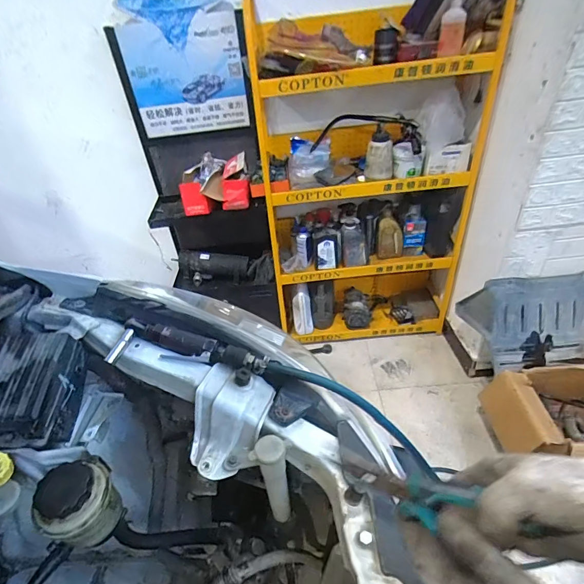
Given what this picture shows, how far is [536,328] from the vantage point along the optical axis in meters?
1.49

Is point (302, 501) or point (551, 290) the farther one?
point (551, 290)

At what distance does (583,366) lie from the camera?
1496mm

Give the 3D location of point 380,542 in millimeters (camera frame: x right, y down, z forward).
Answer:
(103, 293, 437)

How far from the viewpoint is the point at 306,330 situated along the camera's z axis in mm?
2050

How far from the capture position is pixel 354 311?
2029 mm

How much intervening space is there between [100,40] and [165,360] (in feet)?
4.81

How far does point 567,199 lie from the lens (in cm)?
133.1

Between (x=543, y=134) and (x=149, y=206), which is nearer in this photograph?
(x=543, y=134)

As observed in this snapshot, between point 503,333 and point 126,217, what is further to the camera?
point 126,217

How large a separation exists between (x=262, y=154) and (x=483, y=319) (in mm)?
1056

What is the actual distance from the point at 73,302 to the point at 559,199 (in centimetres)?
146.7

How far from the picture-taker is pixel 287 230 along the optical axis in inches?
75.41

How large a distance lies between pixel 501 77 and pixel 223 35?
3.224ft

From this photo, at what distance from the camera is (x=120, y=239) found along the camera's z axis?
6.481 ft

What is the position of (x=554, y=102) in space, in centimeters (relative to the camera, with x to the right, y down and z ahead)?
(75.4, -54.1, 117.6)

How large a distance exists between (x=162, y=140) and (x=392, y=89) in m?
0.93

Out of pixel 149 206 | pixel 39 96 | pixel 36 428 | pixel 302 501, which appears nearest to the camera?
pixel 36 428

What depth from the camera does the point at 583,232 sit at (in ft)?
4.61

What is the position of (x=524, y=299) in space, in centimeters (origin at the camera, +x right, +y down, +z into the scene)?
(86.9, 3.2, 148.4)

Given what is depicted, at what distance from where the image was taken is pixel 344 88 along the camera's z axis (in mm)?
1373

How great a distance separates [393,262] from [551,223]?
1.983 feet

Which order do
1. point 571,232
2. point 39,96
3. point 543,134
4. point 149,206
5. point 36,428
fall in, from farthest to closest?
1. point 149,206
2. point 39,96
3. point 571,232
4. point 543,134
5. point 36,428
